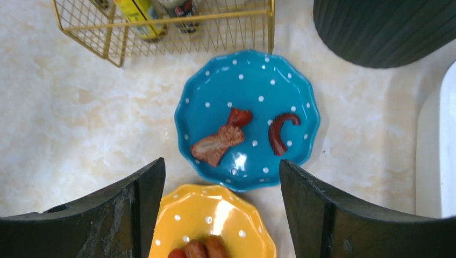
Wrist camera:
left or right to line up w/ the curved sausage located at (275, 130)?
right
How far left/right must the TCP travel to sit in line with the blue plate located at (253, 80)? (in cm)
right 4.1 cm
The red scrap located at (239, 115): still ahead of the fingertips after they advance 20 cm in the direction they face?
no
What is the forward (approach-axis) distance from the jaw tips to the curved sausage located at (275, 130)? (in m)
0.117 m
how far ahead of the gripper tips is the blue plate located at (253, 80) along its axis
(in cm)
19.4 cm
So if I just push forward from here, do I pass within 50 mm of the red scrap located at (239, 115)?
no
